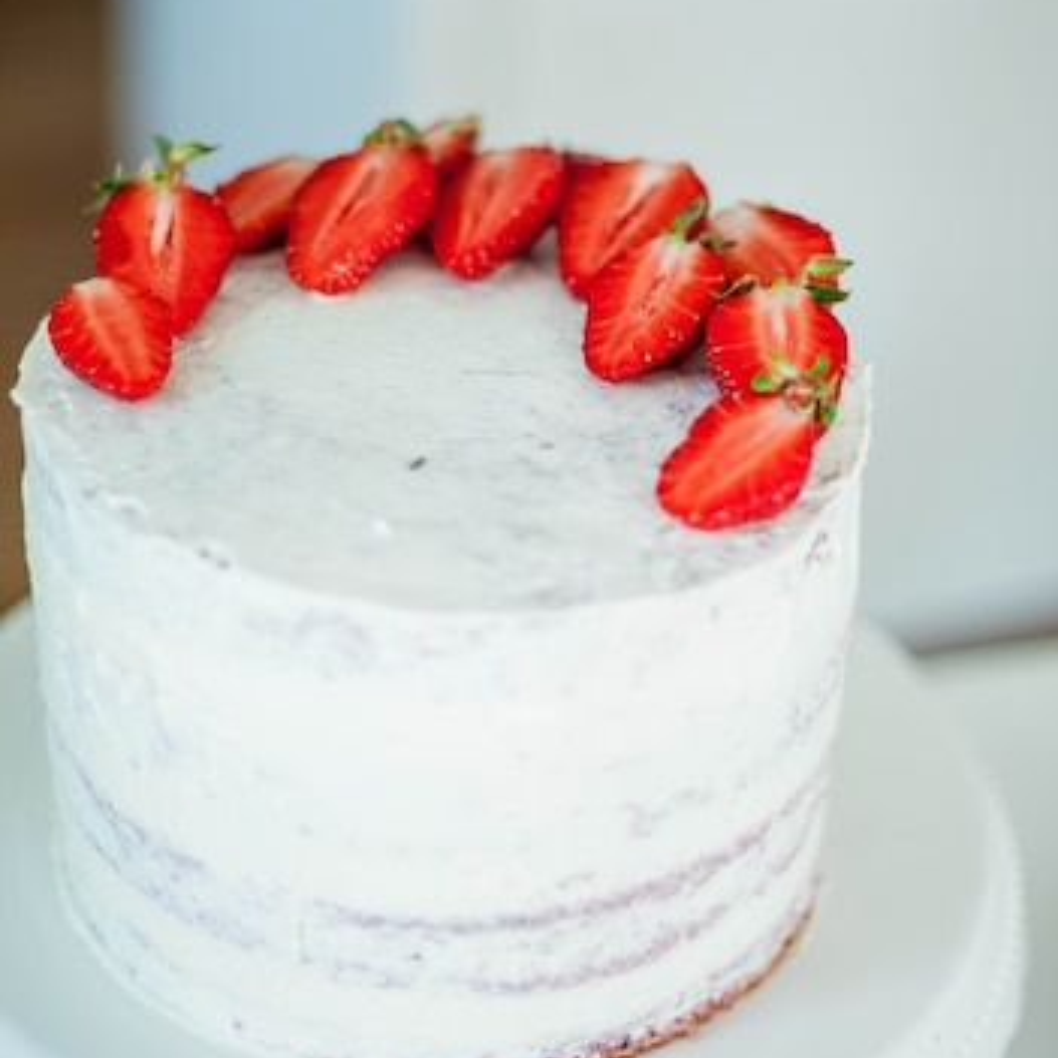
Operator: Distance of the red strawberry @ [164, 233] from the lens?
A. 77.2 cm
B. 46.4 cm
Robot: A.
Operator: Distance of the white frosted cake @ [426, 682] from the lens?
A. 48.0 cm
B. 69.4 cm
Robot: B.
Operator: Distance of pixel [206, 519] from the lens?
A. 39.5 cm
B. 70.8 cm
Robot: B.
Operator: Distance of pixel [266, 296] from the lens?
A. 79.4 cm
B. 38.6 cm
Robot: A.
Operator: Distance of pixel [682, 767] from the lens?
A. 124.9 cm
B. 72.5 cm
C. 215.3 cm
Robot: B.
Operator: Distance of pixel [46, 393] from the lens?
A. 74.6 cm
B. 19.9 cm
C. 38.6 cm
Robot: A.
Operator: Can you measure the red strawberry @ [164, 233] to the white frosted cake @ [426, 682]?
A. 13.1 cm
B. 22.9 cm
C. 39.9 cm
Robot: A.
